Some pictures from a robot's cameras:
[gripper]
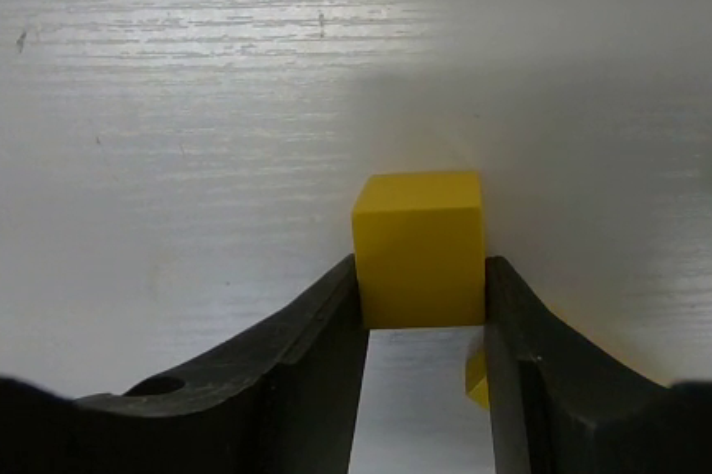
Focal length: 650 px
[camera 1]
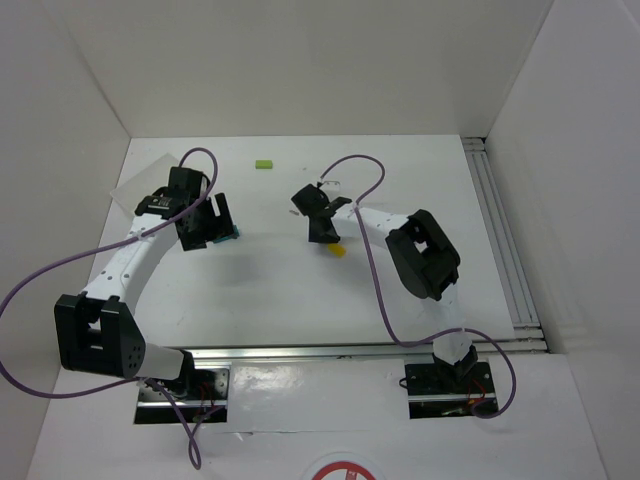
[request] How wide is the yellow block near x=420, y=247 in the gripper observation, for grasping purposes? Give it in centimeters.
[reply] 2.5
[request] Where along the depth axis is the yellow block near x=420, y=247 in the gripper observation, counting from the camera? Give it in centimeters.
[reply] 12.3
